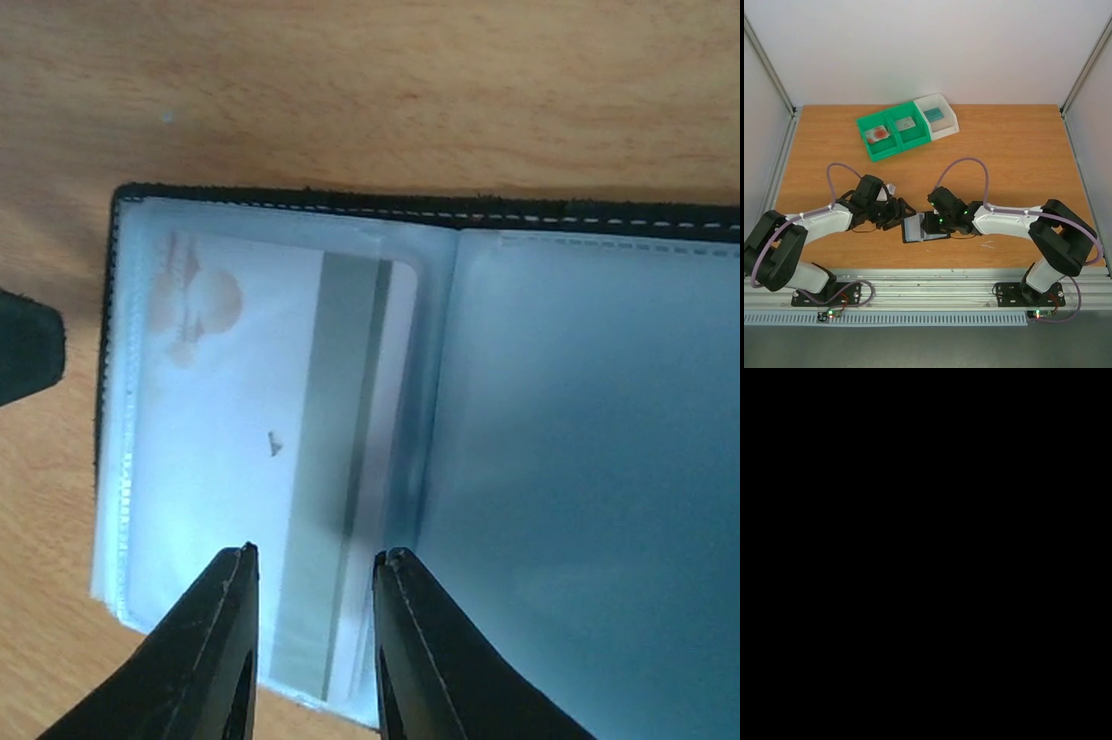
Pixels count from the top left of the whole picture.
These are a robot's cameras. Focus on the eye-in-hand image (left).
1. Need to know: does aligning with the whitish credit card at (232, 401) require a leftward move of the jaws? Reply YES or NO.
YES
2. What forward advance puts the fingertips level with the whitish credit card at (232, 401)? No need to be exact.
3 cm
